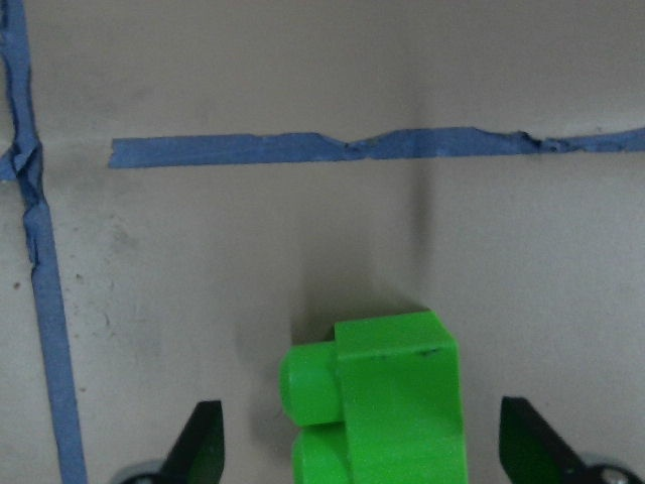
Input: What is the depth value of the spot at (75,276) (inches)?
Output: 7 inches
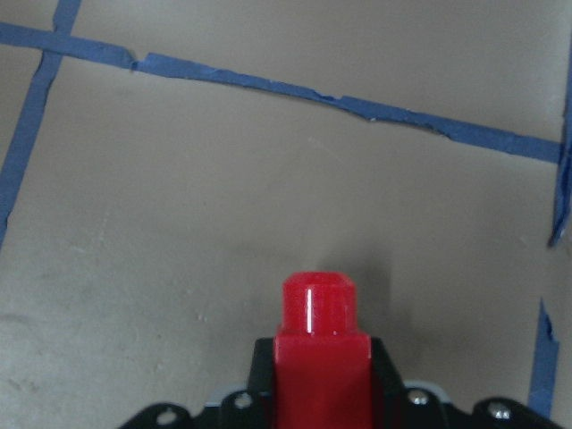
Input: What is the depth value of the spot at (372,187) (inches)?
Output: 7 inches
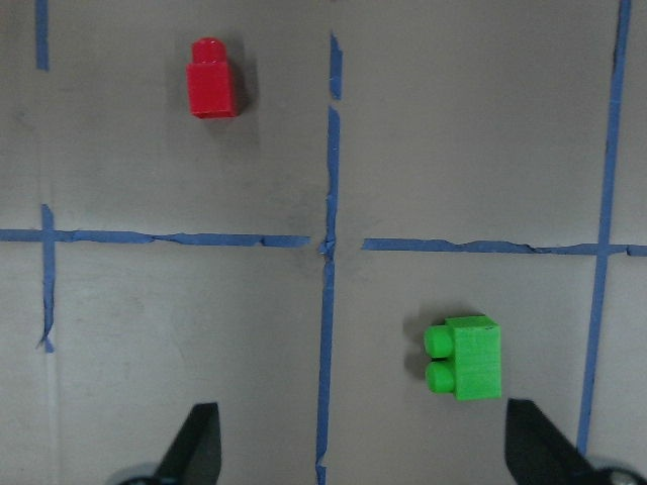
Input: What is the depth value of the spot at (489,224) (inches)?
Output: 16 inches
